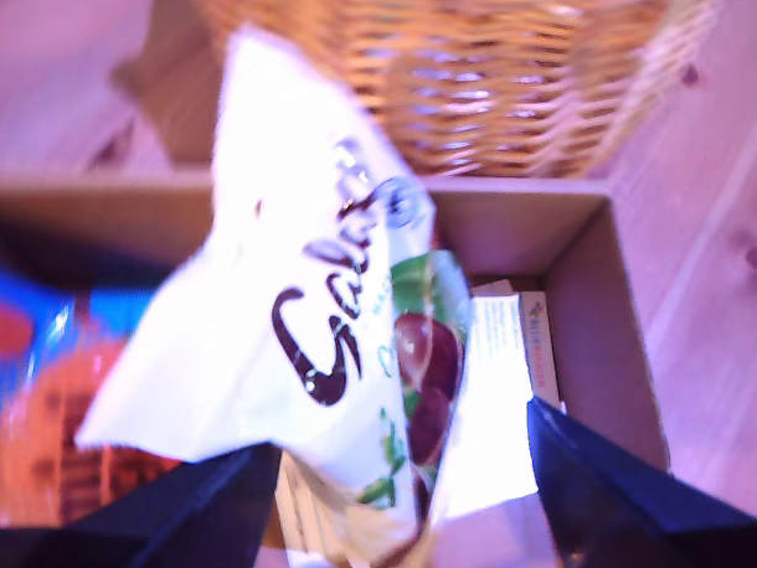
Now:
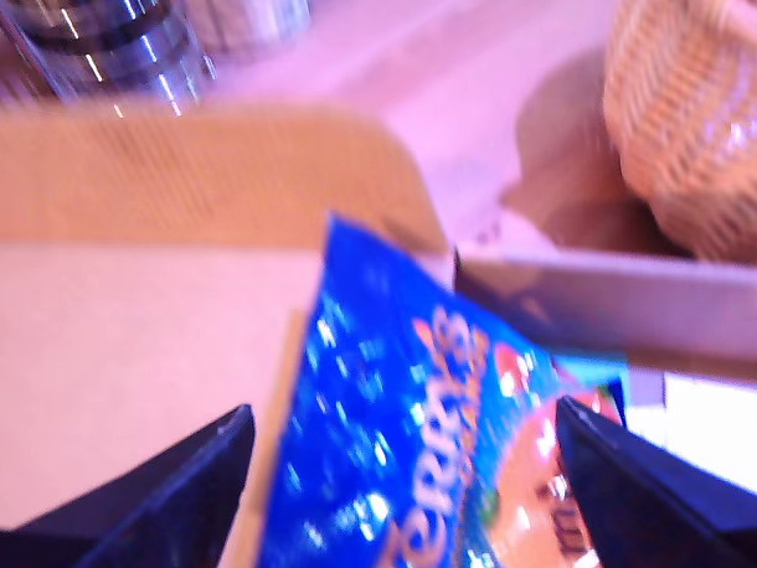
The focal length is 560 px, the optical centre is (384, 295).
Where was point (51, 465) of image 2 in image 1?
out of view
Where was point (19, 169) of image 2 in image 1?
out of view
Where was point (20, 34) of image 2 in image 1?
out of view
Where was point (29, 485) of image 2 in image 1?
out of view
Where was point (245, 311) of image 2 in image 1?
out of view
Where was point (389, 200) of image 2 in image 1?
out of view
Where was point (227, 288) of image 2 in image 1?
out of view
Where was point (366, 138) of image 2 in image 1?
out of view
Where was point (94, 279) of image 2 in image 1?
out of view
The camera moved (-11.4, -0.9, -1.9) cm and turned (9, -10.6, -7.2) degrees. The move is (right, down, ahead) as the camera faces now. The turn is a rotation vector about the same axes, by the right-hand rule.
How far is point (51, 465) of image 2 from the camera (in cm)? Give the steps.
In image 1: out of view, so can't triangulate
Depth by eye ≈ 18.2 cm
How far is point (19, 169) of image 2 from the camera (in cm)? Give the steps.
In image 1: out of view, so can't triangulate
Depth by eye ≈ 20.8 cm
